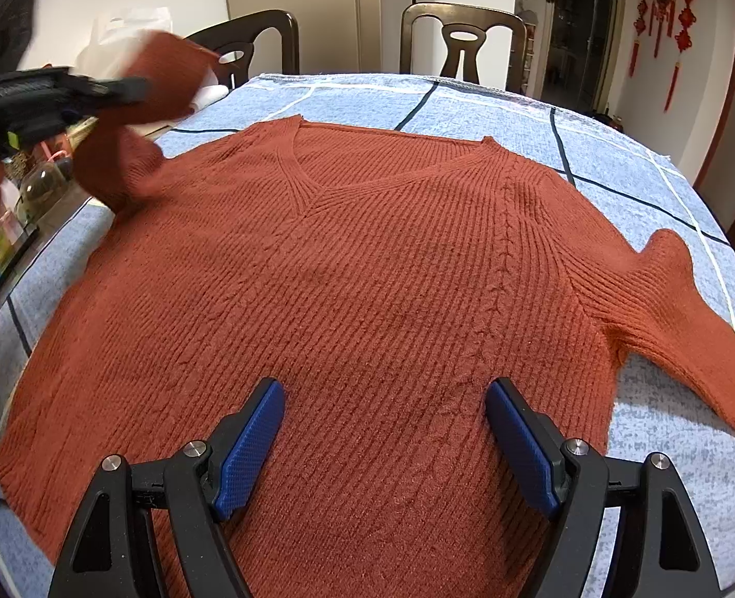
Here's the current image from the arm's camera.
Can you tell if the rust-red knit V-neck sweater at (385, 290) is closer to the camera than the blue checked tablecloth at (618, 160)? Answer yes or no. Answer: yes
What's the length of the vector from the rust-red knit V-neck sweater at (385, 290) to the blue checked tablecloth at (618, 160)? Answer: approximately 33.5 centimeters
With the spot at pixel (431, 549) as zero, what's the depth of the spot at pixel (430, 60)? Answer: approximately 74.6 centimeters
